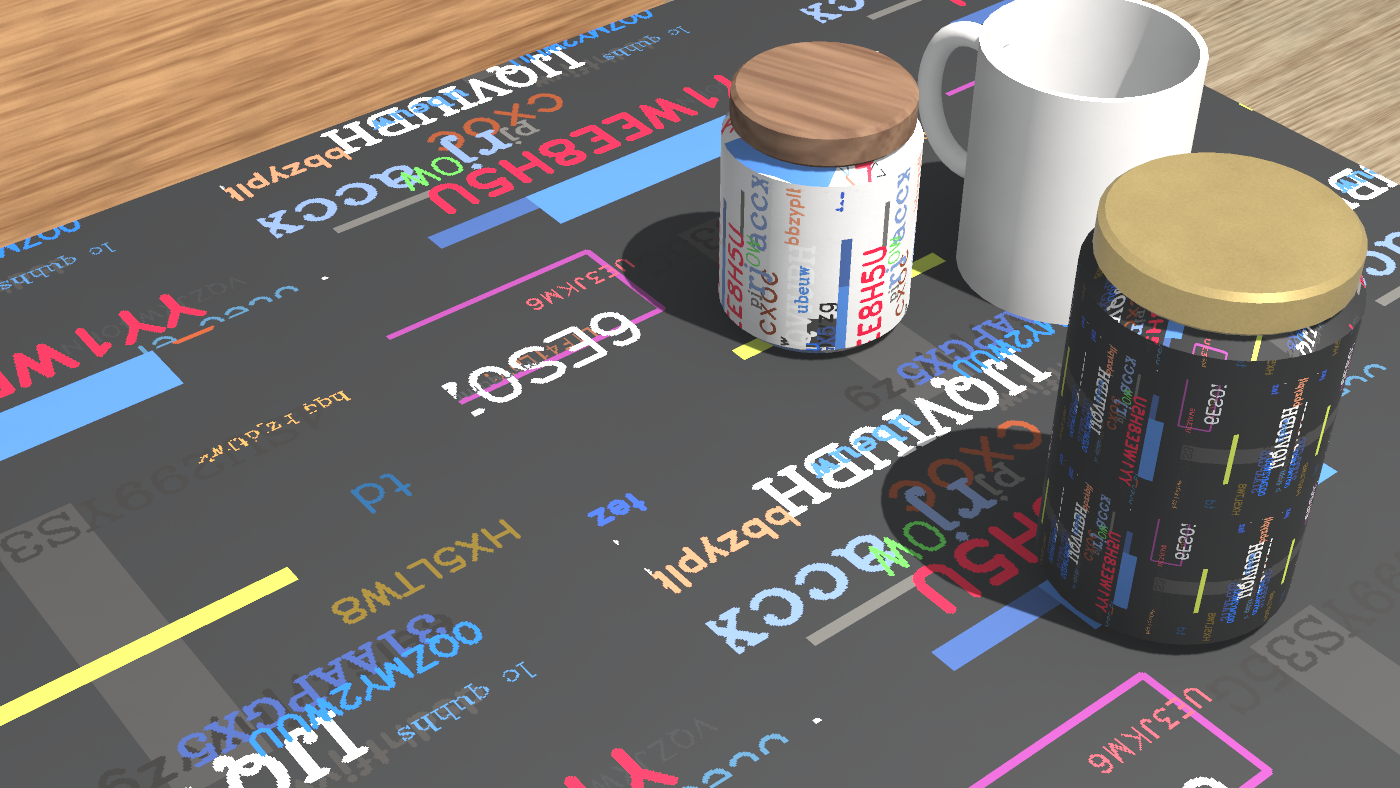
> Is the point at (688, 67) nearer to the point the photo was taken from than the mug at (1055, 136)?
no
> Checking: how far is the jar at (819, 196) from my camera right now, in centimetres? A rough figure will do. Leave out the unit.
72
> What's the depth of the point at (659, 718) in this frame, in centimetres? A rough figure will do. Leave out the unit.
62
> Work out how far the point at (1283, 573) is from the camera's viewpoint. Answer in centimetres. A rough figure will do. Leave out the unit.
64
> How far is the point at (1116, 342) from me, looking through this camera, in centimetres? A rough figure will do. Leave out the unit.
59
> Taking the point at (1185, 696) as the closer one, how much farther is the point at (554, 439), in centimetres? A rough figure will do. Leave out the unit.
10
